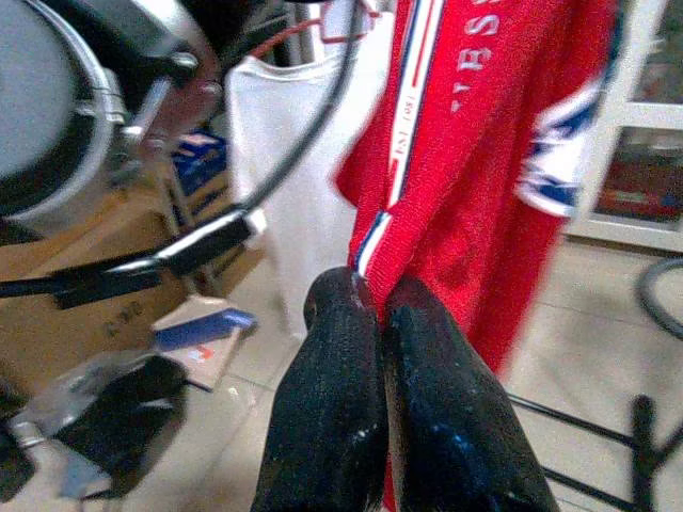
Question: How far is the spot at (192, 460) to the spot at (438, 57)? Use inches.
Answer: 39.8 in

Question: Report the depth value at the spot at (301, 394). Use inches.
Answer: 2.4 in

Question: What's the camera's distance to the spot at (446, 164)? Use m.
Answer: 0.098 m

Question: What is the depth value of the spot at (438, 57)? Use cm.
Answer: 11.5 cm

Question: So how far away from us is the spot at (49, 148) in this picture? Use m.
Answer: 0.129 m

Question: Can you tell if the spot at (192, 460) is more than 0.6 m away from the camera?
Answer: yes

